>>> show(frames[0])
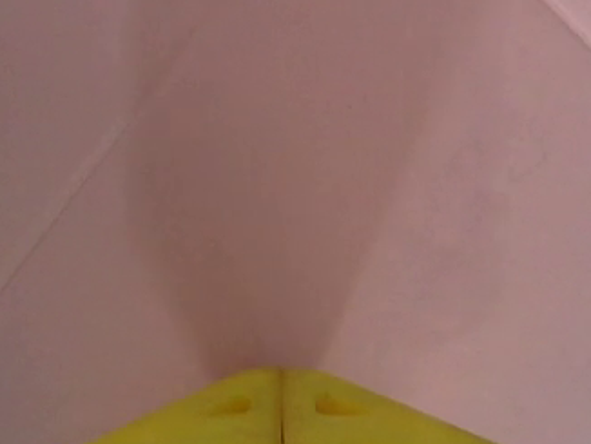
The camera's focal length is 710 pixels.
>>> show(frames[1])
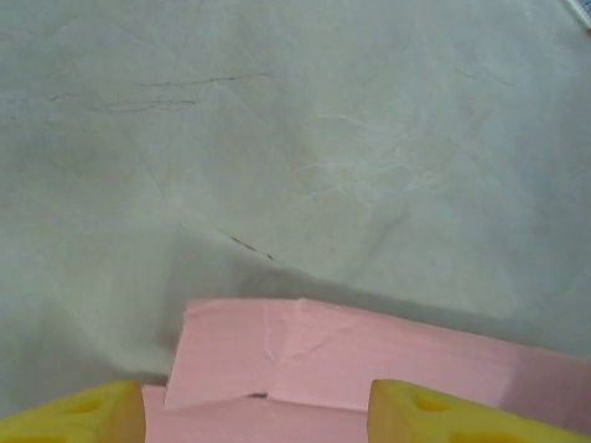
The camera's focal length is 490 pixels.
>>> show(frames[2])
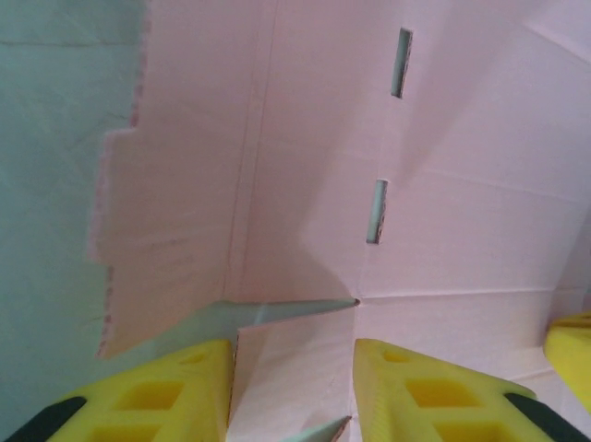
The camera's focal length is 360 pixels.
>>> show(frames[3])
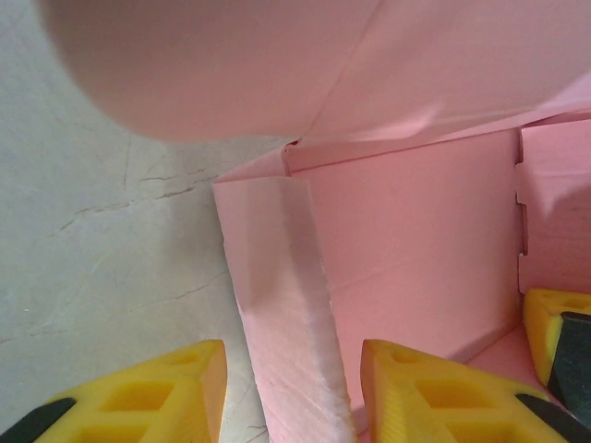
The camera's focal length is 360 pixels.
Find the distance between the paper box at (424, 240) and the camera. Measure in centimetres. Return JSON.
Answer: {"answer_cm": 14.1}
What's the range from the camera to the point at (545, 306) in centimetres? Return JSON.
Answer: {"answer_cm": 14.8}
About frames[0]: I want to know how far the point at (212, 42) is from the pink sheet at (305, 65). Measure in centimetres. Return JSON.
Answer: {"answer_cm": 1.3}
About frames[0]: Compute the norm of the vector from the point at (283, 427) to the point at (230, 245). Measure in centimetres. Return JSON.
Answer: {"answer_cm": 2.7}
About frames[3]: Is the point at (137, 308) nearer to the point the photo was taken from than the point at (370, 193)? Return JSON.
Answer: {"answer": true}
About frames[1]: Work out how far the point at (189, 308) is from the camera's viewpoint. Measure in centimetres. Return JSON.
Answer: {"answer_cm": 16.2}
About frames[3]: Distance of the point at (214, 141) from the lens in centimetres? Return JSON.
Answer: {"answer_cm": 9.8}
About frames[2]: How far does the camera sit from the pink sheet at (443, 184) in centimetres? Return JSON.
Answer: {"answer_cm": 12.7}
